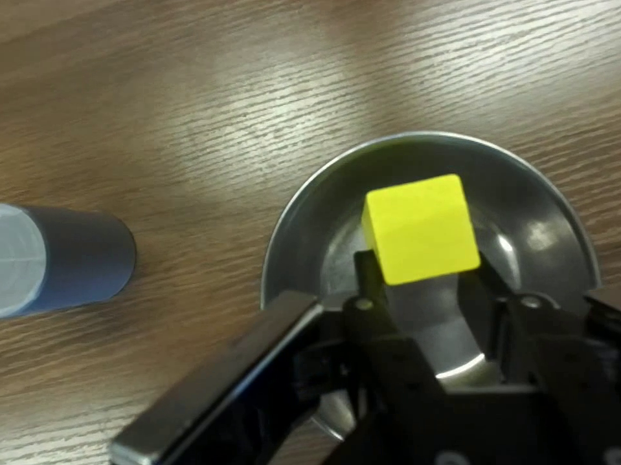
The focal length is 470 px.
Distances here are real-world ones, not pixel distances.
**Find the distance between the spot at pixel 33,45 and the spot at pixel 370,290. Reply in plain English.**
The distance of the spot at pixel 33,45 from the spot at pixel 370,290 is about 24.1 centimeters.

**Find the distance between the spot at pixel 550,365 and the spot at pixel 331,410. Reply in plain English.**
The distance of the spot at pixel 550,365 from the spot at pixel 331,410 is about 12.9 centimeters.

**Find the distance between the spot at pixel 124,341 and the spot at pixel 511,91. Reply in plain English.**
The distance of the spot at pixel 124,341 from the spot at pixel 511,91 is about 22.9 centimeters.

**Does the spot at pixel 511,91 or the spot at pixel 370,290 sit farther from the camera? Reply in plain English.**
Of the spot at pixel 511,91 and the spot at pixel 370,290, the one farther from the camera is the spot at pixel 511,91.

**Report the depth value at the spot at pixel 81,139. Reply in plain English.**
In this image, the depth of the spot at pixel 81,139 is roughly 25.7 centimeters.

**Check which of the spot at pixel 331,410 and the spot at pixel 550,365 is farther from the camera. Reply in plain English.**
In terms of distance to the camera, between the spot at pixel 331,410 and the spot at pixel 550,365 the larger belongs to the spot at pixel 331,410.

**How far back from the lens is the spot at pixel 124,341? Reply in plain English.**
The range from the camera to the spot at pixel 124,341 is 25.0 centimeters.

